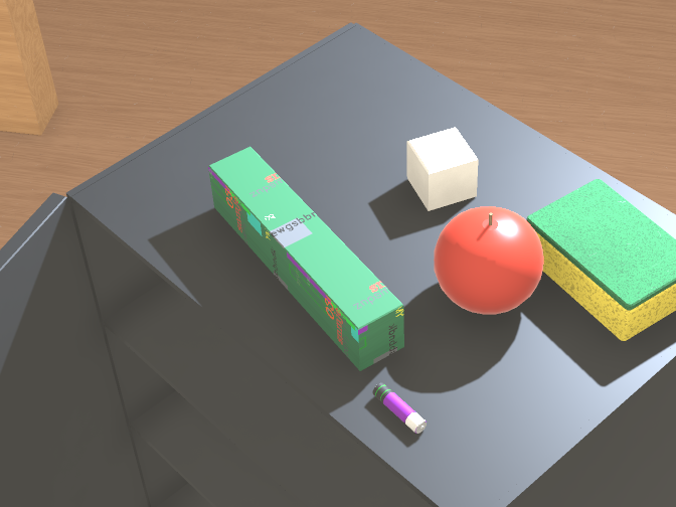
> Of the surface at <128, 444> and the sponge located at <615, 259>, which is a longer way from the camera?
The surface at <128, 444>
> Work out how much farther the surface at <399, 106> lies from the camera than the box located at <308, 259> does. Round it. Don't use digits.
Seven inches
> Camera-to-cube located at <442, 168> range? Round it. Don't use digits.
Forty inches
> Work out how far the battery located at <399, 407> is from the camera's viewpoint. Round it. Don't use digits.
Thirty-five inches
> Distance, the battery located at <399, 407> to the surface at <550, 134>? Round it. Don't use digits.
Eighty-four inches
